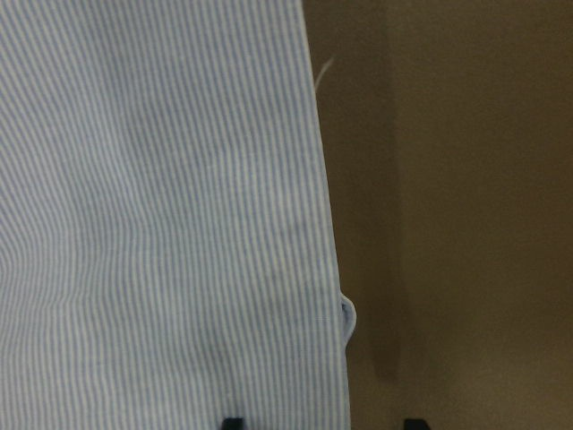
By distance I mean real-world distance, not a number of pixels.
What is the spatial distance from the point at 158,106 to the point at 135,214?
4.1 cm

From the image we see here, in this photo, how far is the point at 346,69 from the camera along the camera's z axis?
13.9cm

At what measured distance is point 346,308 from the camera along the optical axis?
0.476 ft

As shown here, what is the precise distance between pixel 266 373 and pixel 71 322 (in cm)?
7.9

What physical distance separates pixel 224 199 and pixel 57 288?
0.08 m

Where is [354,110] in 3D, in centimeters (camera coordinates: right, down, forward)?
(2.3, -3.5, 14.1)

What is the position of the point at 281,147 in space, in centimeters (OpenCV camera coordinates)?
(-0.2, -2.2, 13.9)

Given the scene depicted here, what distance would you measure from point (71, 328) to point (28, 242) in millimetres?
38

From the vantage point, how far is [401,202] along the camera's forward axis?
0.15 meters

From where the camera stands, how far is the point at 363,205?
0.15 meters

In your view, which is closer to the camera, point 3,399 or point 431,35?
point 431,35

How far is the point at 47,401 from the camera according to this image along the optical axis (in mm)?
165

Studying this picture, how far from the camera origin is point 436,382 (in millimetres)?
159

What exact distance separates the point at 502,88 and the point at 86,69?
0.458 feet

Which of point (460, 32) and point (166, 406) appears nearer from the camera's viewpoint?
point (460, 32)

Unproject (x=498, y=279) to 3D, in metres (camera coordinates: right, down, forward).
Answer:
(0.074, 0.023, 0.146)

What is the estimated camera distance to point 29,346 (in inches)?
6.48

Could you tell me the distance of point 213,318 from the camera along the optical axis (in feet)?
0.50

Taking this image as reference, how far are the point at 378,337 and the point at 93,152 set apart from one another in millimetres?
127

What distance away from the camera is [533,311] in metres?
0.15

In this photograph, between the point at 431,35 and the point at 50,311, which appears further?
the point at 50,311
